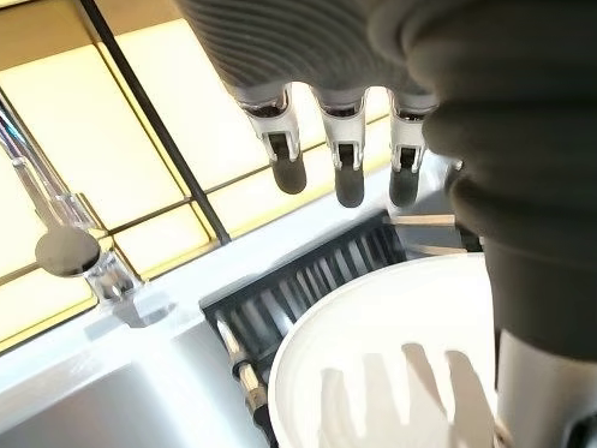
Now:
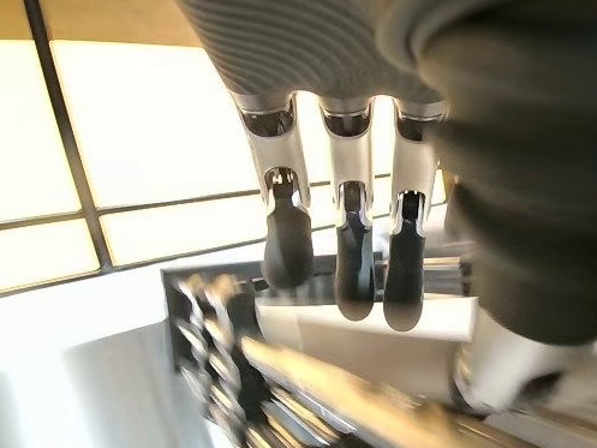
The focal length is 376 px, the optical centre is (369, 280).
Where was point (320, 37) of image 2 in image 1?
on the gripper
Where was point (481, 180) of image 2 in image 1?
on the gripper
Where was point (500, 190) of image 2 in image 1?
on the gripper
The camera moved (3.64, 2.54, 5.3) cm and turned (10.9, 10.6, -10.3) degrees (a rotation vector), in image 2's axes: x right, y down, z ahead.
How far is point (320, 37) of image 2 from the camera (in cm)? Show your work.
In image 1: it moves with the camera, so can't triangulate
Depth by eye ≈ 8.0 cm
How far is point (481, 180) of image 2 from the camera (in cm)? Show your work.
In image 1: it moves with the camera, so can't triangulate
Depth by eye ≈ 6.5 cm
